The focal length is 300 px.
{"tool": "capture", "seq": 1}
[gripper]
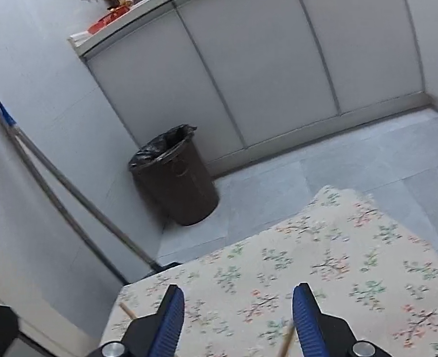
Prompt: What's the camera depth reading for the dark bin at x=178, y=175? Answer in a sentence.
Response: The camera's distance to the dark bin at x=178, y=175 comes out to 100.5 centimeters.

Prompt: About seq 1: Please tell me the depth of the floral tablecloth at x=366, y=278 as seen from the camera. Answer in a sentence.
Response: The estimated depth of the floral tablecloth at x=366, y=278 from the camera is 34.2 centimeters.

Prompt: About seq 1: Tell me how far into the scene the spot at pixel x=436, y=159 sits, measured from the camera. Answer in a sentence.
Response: The camera is separated from the spot at pixel x=436, y=159 by 79.6 centimeters.

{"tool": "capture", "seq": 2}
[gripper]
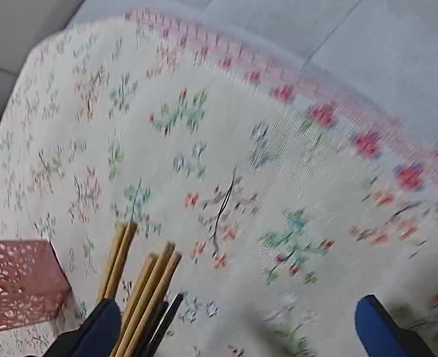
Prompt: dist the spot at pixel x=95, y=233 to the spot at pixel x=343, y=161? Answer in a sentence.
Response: The spot at pixel x=95, y=233 and the spot at pixel x=343, y=161 are 20.9 centimeters apart.

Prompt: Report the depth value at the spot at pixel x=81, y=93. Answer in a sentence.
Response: From where the picture was taken, the spot at pixel x=81, y=93 is about 28.9 centimeters away.

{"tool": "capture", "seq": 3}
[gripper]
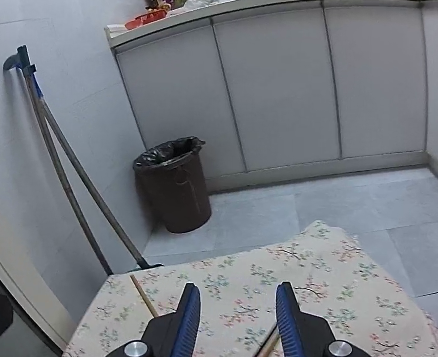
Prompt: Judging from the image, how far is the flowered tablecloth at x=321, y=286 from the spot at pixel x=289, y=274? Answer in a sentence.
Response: A straight line from the flowered tablecloth at x=321, y=286 to the spot at pixel x=289, y=274 would be 5.9 centimeters long.

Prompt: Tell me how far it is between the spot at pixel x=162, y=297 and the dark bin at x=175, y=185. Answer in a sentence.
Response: Going straight from the spot at pixel x=162, y=297 to the dark bin at x=175, y=185 covers 58.8 centimeters.

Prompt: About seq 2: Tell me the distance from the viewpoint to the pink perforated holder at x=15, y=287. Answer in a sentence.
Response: The z-distance from the camera to the pink perforated holder at x=15, y=287 is 21.5 centimeters.

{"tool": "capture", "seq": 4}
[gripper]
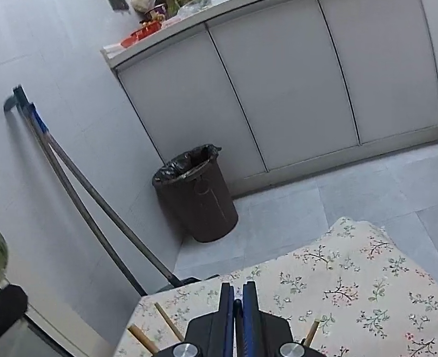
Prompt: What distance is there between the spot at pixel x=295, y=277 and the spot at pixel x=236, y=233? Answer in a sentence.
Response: A string stretched from the spot at pixel x=295, y=277 to the spot at pixel x=236, y=233 would measure 66.4 centimeters.

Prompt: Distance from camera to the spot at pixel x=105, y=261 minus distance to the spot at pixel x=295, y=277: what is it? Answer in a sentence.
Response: In this image, the spot at pixel x=105, y=261 is behind the spot at pixel x=295, y=277 by roughly 31.0 centimeters.

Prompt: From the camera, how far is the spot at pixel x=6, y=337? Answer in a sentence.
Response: From the lens, the spot at pixel x=6, y=337 is about 33.6 centimeters away.

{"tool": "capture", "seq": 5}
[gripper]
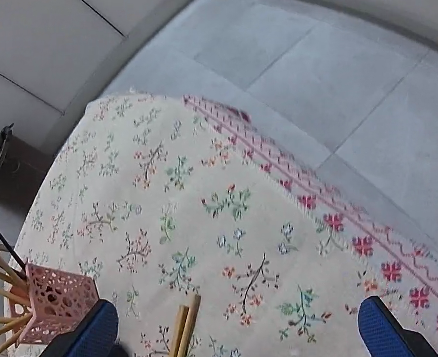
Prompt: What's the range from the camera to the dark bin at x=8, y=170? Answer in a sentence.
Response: The estimated depth of the dark bin at x=8, y=170 from the camera is 88.1 centimeters.

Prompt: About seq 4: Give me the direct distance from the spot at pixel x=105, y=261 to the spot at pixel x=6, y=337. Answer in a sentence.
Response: Between the spot at pixel x=105, y=261 and the spot at pixel x=6, y=337, the distance is 43.4 centimeters.

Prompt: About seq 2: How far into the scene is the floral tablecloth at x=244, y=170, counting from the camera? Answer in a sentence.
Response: The floral tablecloth at x=244, y=170 is at a depth of 17.9 centimeters.

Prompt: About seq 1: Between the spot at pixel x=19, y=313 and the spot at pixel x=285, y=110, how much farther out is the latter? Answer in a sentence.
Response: The depth offset of the spot at pixel x=285, y=110 relative to the spot at pixel x=19, y=313 is 74.1 centimeters.

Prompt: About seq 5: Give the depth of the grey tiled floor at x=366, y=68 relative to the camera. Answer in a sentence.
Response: Looking through the camera, the grey tiled floor at x=366, y=68 is about 56.3 centimeters away.

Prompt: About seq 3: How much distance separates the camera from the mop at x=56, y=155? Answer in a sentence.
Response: The camera's distance to the mop at x=56, y=155 comes out to 60.4 centimeters.

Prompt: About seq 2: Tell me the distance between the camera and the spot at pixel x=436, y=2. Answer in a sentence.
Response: The spot at pixel x=436, y=2 has a depth from the camera of 34.7 centimeters.

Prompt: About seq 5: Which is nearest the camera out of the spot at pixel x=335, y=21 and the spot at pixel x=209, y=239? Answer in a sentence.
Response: Of the spot at pixel x=335, y=21 and the spot at pixel x=209, y=239, the one in front from the camera's view is the spot at pixel x=209, y=239.

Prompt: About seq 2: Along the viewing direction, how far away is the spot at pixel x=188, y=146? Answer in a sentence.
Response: From where the picture was taken, the spot at pixel x=188, y=146 is about 20.4 centimeters away.

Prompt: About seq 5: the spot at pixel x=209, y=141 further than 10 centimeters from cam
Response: Yes.

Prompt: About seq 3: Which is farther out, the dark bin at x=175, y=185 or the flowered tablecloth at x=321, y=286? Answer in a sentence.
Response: In terms of distance to the camera, between the dark bin at x=175, y=185 and the flowered tablecloth at x=321, y=286 the larger belongs to the dark bin.

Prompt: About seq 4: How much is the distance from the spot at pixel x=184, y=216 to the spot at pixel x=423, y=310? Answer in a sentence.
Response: The spot at pixel x=184, y=216 and the spot at pixel x=423, y=310 are 89.8 centimeters apart.

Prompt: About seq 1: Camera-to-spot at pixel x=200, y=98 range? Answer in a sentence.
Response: The z-distance from the camera to the spot at pixel x=200, y=98 is 110.2 centimeters.

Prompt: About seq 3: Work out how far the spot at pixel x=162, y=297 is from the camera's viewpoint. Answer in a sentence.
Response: The scene depth at the spot at pixel x=162, y=297 is 48.8 centimeters.

